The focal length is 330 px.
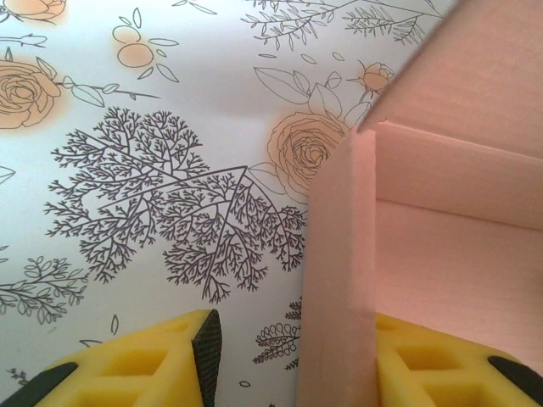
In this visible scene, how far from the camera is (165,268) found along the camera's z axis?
101 millimetres

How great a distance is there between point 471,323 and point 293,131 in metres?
0.097

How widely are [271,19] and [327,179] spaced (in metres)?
0.093

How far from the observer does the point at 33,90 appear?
108 mm

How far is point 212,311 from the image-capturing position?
8.9cm

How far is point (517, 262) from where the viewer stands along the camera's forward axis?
5.19 inches

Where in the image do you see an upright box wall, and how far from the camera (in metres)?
(339, 281), 0.077 metres

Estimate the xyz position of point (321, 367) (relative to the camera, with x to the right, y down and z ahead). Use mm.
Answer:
(12, 40, 81)

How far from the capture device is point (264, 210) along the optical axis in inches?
4.57

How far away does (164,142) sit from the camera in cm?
11.5

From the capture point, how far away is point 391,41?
166 mm

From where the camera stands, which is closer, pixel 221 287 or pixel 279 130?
pixel 221 287

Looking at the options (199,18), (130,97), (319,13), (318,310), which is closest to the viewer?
(318,310)

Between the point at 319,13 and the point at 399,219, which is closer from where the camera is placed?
the point at 399,219

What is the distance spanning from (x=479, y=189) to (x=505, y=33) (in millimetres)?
66

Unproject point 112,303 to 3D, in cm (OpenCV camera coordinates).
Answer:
(-4.6, 2.9, 9.4)

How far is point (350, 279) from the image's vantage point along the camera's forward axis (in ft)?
0.236

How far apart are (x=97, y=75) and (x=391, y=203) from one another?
0.385ft
